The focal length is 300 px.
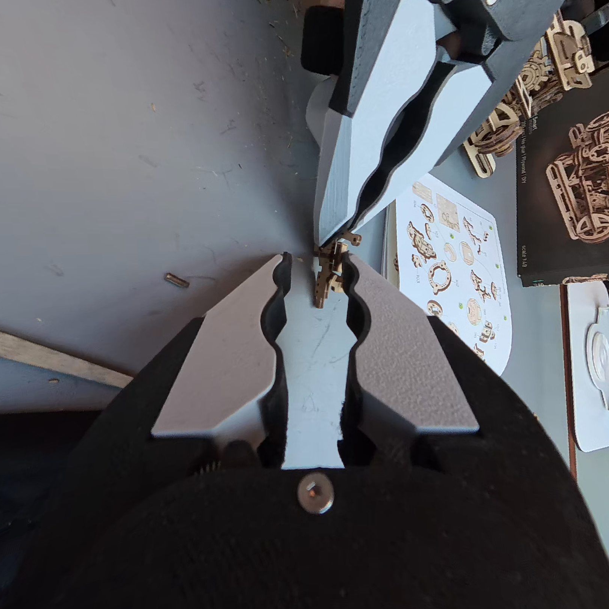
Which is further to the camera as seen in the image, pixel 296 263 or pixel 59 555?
pixel 296 263

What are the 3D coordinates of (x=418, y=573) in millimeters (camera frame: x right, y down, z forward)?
(16, 37, 44)

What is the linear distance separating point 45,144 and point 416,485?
151mm

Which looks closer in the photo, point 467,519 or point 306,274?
point 467,519

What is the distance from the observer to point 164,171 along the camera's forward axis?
12.8 cm

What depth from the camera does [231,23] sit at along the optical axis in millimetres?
145

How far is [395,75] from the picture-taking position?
10.2 centimetres

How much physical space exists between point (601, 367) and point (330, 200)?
1.510 ft

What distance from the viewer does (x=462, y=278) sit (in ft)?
0.719

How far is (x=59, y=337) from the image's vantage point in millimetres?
110

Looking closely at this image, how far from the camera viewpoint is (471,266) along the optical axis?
23.1 centimetres

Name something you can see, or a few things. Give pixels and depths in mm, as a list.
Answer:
- black box (605, 175): 240 mm
- built wooden model (527, 97): 206 mm

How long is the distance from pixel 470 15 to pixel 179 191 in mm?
134

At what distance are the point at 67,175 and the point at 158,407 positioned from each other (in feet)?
0.316

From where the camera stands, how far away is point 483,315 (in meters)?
0.228

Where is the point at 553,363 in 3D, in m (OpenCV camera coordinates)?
(0.275, 0.064, 0.324)

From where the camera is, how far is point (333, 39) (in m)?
0.112

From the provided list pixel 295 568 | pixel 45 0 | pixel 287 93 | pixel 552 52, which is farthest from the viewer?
pixel 552 52
